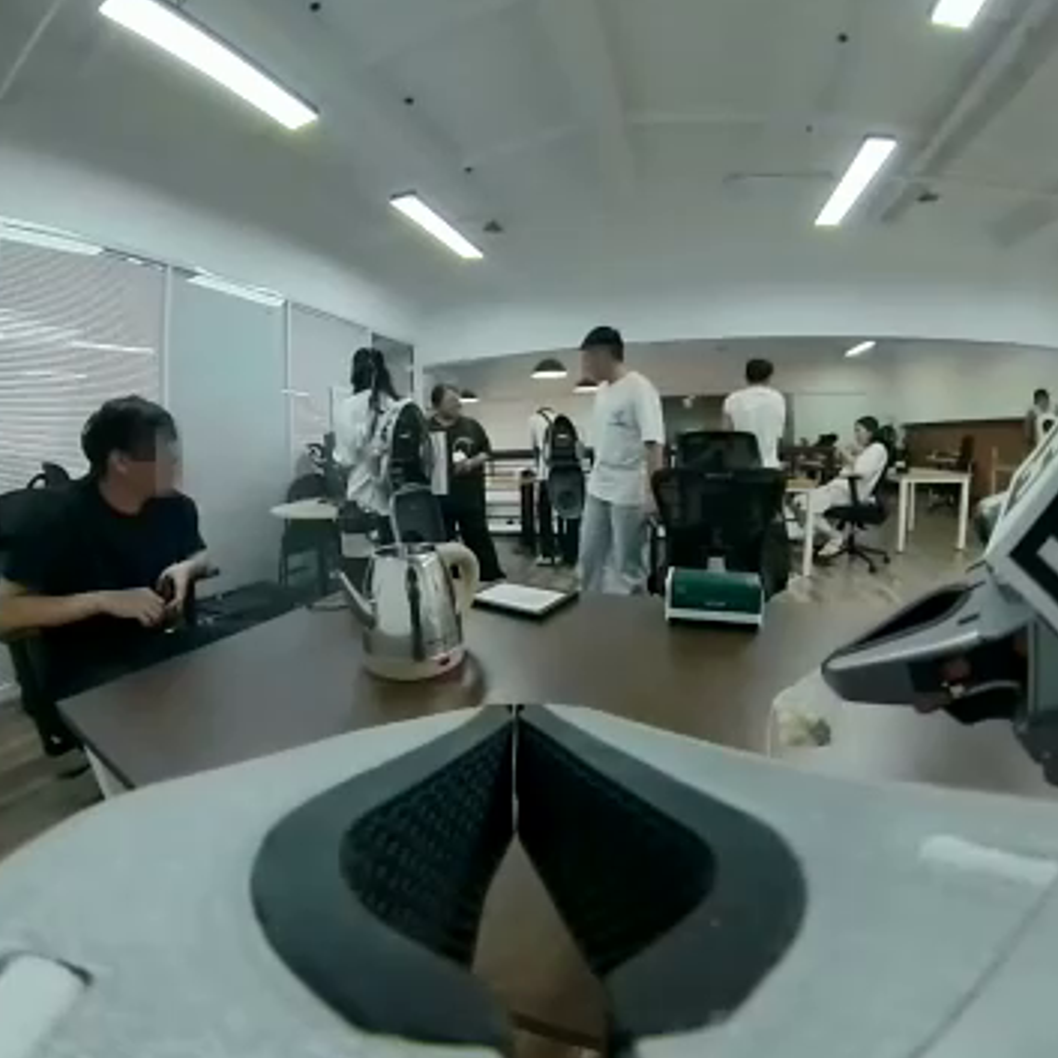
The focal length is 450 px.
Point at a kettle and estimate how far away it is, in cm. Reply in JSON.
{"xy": [421, 588], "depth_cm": 63.3}
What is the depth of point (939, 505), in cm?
499.9
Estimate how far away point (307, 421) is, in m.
3.68
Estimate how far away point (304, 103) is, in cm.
177.3
